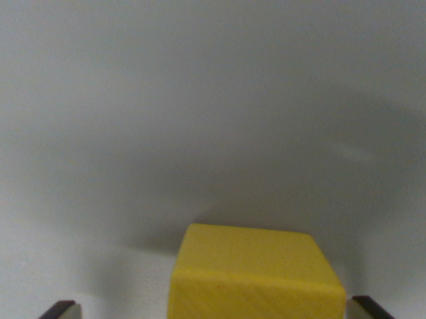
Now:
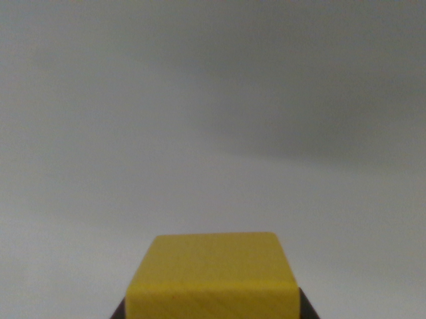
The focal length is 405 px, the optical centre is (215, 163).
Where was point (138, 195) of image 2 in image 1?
[61, 190]
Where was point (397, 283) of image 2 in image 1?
out of view
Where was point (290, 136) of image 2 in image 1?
[352, 76]
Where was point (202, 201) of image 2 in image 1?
[183, 201]
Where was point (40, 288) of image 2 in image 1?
out of view
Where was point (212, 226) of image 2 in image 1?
hidden
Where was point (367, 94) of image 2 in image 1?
out of view
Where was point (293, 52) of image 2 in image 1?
out of view
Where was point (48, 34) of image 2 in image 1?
out of view
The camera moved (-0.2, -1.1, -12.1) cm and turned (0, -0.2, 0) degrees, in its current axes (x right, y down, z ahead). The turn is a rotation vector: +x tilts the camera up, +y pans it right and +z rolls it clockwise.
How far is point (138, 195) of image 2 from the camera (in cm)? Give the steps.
Match in image 1: (61, 190)
Lens distortion: small
Corrected for the turn = (61, 190) rotated by (0, 0.2, 0) degrees = (63, 190)
Parallax in x = 63 - 138 = -75 px
Pixels from centre = 63 - 215 = -152 px
Depth = (focal length · move right - pixels from centre · move ahead) / parallax = (405 · (-0.2) - (-152) · (-12.1)) / (-75) = (-81 - 1839.2) / (-75) = -1920.2 / (-75) = 25.6 cm
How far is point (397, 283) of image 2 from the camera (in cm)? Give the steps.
Match in image 1: out of view, so can't triangulate
Estimated depth ≈ 26.3 cm
